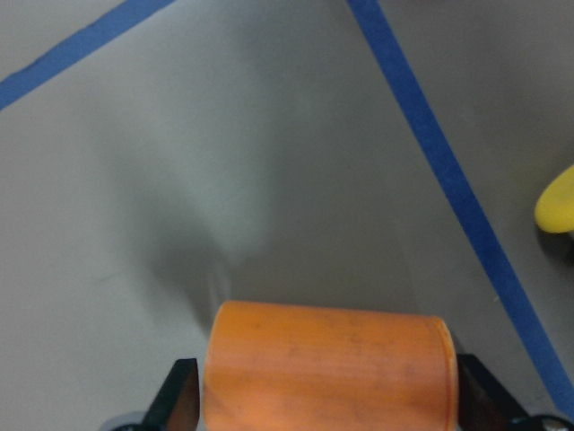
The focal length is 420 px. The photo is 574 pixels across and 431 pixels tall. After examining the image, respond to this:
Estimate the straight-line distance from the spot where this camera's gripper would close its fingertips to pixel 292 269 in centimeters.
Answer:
3.9

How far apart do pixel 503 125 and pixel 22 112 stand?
192mm

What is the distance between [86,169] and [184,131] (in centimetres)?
4.4

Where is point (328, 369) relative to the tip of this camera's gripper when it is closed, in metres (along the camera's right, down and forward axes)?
(0.000, -0.009, -0.027)

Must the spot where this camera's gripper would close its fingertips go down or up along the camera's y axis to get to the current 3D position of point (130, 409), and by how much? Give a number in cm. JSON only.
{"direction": "down", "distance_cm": 2.7}

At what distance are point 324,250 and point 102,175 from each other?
0.316 feet

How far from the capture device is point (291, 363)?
0.14 metres

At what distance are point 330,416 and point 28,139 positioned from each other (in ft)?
0.52

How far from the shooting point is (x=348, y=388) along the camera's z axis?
0.13 m

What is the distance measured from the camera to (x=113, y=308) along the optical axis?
0.585 ft

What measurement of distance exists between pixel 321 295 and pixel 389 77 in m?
0.09

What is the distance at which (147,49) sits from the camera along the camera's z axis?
0.16 m

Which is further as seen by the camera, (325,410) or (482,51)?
(482,51)

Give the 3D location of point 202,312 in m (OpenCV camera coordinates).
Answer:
(-0.037, 0.041, 0.176)

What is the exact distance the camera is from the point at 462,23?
15.6 centimetres

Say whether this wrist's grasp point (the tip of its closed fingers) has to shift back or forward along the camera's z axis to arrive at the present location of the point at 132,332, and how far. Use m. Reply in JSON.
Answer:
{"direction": "forward", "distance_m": 0.019}

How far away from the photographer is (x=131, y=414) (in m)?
0.18

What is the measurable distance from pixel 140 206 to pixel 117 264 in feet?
0.09

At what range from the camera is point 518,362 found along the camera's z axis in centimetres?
17.1

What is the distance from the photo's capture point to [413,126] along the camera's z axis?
162 mm

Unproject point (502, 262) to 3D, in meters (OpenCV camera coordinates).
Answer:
(0.085, 0.018, 0.166)

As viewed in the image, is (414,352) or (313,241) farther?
(313,241)

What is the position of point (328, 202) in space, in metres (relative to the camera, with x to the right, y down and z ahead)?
(0.016, -0.006, 0.168)

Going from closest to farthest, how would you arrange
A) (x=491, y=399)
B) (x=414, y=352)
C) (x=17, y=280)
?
(x=491, y=399)
(x=414, y=352)
(x=17, y=280)

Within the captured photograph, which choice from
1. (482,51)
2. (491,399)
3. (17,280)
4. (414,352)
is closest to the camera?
(491,399)

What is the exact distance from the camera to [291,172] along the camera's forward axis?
0.548 ft

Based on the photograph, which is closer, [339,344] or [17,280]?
[339,344]
